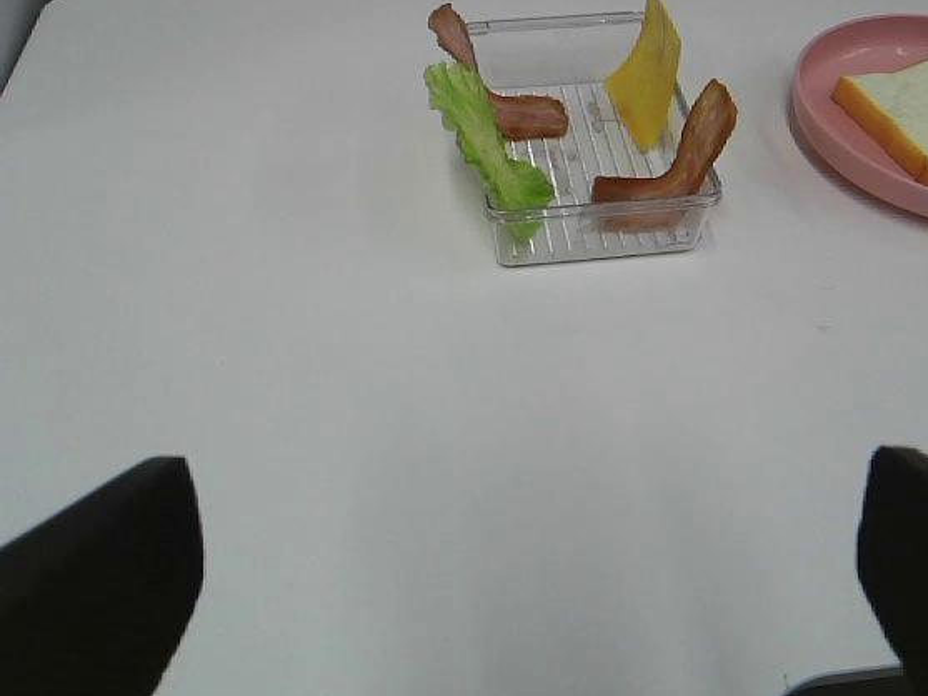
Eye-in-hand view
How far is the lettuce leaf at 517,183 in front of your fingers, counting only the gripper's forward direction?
Something like 390 mm.
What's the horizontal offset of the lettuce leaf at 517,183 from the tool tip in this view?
Maybe 2 mm left.
